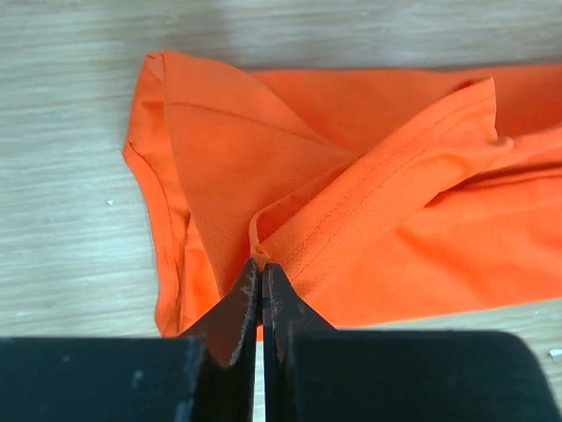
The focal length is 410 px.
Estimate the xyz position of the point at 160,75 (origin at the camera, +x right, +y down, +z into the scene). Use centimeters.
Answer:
(-7.0, -7.8, 23.6)

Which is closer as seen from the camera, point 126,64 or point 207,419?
point 207,419

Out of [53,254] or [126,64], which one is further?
[53,254]

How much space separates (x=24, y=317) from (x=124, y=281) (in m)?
0.08

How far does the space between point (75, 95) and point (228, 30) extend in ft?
0.35

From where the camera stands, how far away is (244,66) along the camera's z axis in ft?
0.88

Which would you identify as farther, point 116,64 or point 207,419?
point 116,64

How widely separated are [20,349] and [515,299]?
0.39 meters

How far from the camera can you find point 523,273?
13.50 inches

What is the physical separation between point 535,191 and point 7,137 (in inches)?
14.72

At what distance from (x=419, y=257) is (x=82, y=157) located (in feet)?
0.84

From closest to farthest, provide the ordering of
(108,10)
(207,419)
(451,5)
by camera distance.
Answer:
(207,419) → (108,10) → (451,5)

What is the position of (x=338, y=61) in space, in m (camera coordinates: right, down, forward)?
(0.039, -0.100, 0.276)

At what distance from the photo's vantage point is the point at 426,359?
1.31 inches

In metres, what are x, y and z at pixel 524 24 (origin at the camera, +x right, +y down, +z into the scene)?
(0.168, -0.129, 0.286)

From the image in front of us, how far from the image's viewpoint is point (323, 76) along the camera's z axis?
0.27 meters

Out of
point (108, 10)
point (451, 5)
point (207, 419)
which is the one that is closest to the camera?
point (207, 419)

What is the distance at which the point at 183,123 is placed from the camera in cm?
21.5

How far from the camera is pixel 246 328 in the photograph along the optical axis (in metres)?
0.09

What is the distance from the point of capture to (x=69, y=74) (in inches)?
10.05

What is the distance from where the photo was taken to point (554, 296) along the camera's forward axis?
35.6 centimetres

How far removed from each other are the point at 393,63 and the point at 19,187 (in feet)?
0.88

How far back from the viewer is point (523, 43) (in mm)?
290
